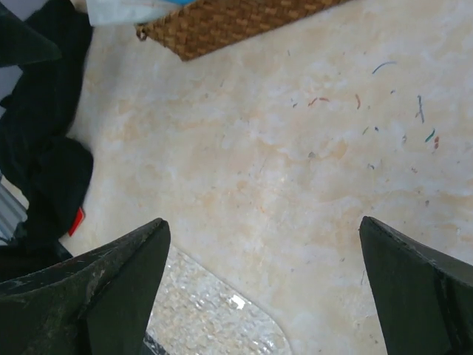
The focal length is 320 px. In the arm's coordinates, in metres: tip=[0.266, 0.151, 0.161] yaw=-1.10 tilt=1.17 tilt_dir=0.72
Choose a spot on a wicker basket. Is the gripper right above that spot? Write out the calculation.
Wicker basket: at (213, 24)
Spot straight below the gripper: (353, 238)
Error right in the picture ≈ -0.128 m
Error up in the picture ≈ 0.231 m
Picture right, in the arm's axes = (cos(yaw), sin(yaw)) = (cos(-1.10), sin(-1.10)) = (0.454, -0.891)
Picture up, in the arm's axes = (-sin(yaw), cos(yaw)) = (0.891, 0.454)
Move = error right × picture right + error up × picture up = -0.128 × (0.454, -0.891) + 0.231 × (0.891, 0.454) = (0.148, 0.219) m
Target = tip + move = (0.266, 0.151) + (0.148, 0.219) = (0.414, 0.370) m
Distance to move = √(0.148² + 0.219²) = 0.264 m
Lined up (within 0.02 m)? 0.264 ≥ 0.02, so no
